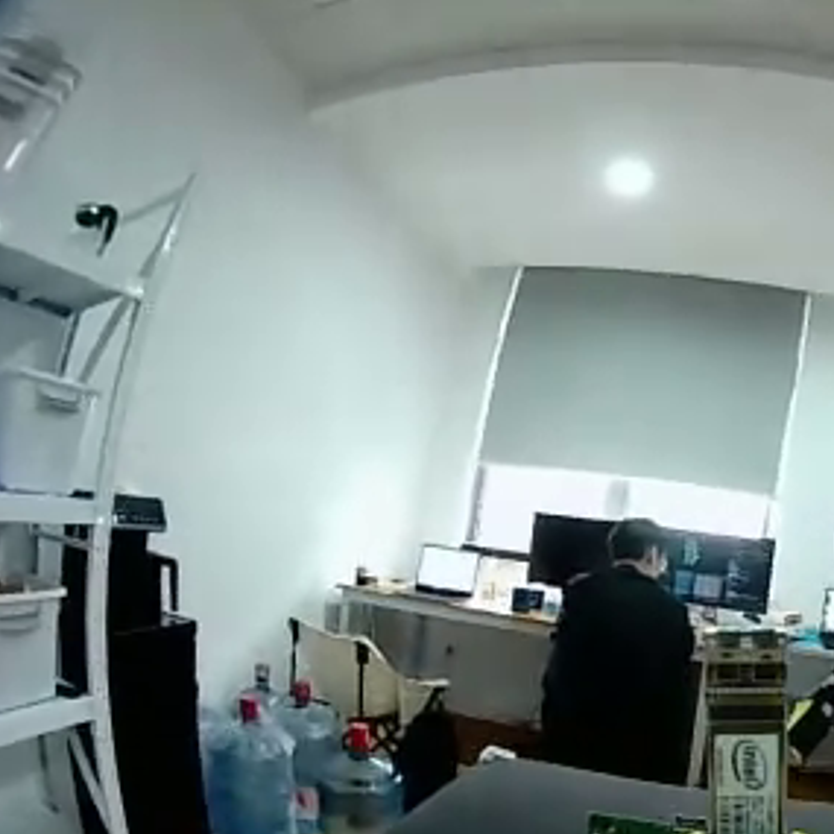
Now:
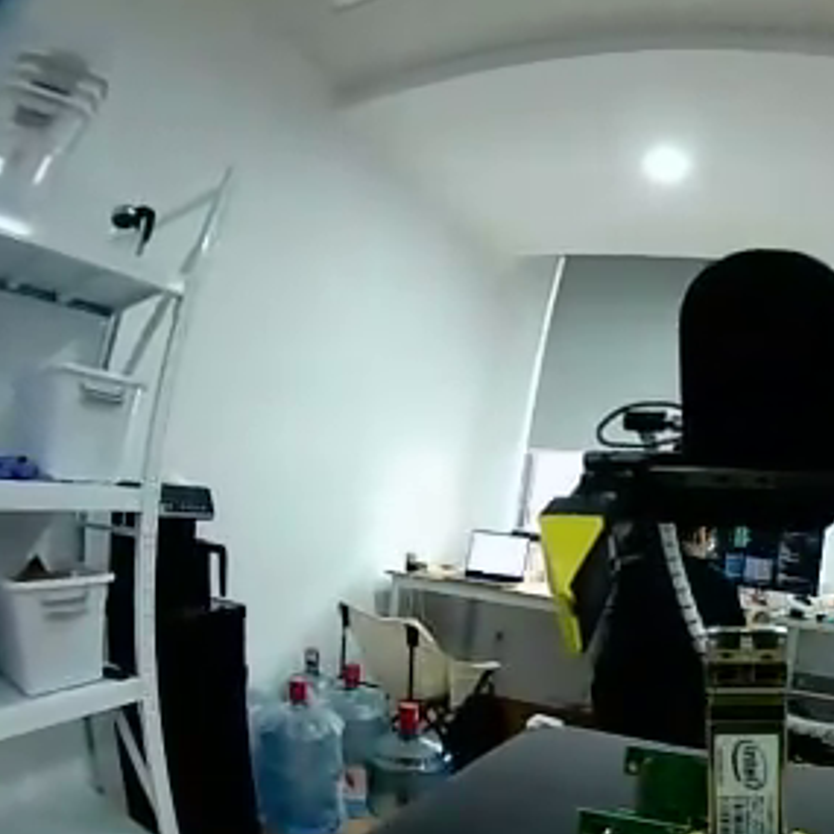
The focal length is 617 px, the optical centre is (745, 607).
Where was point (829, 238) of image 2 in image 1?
[787, 255]
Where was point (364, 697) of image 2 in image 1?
[314, 715]
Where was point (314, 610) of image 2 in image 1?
[264, 625]
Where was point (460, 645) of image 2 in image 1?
[410, 662]
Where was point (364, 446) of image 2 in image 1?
[316, 457]
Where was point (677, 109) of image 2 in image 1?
[646, 123]
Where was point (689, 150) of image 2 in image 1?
[654, 164]
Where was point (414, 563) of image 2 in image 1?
[364, 577]
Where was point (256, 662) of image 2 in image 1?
[206, 679]
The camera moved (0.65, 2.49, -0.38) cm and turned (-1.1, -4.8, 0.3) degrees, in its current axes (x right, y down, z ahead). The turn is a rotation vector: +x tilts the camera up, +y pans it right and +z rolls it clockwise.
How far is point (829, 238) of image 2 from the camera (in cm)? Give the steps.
In image 1: (787, 255)
Lens distortion: too large to triangulate
Depth by eye ≈ 255.2 cm
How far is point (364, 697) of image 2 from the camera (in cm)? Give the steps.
In image 1: (314, 715)
Lens distortion: too large to triangulate
Depth by eye ≈ 173.5 cm
